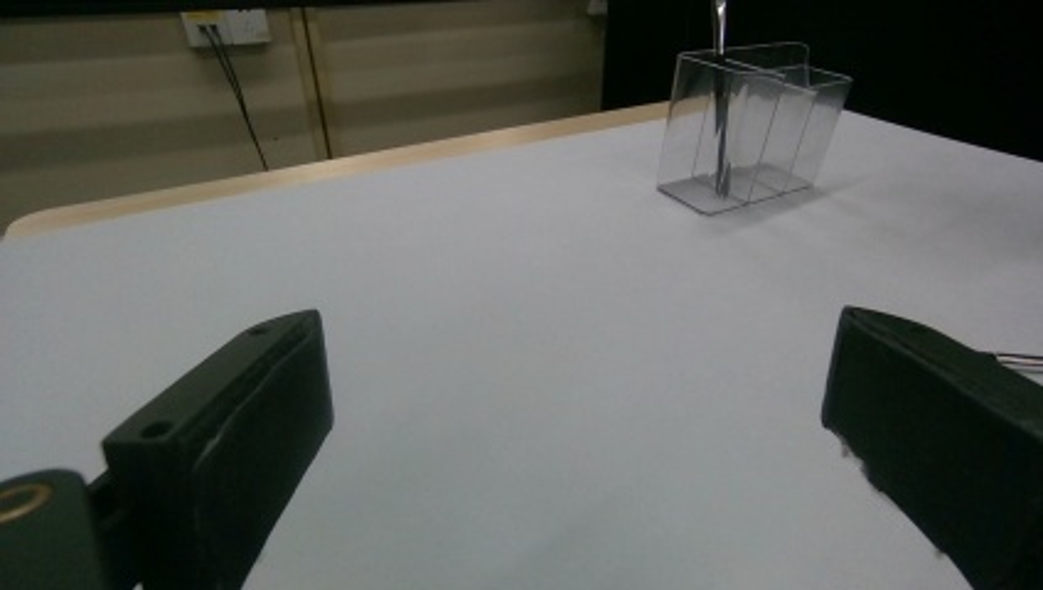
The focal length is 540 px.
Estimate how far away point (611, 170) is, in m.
0.45
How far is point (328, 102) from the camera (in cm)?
142.2
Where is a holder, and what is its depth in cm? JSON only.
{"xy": [753, 104], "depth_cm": 34.7}
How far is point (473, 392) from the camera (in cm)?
23.7
